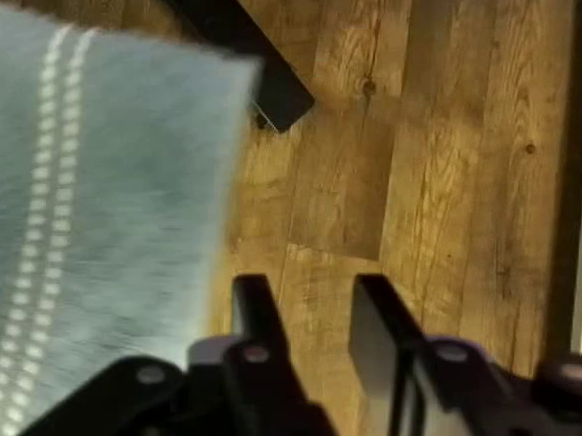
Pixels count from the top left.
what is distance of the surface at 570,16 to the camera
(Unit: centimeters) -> 127.7 centimeters
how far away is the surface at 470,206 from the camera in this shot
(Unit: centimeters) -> 115.5 centimeters
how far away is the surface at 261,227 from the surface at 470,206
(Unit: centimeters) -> 33.2 centimeters
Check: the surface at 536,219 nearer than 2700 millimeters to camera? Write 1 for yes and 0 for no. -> 1
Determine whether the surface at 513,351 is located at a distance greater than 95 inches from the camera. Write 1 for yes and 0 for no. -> 0
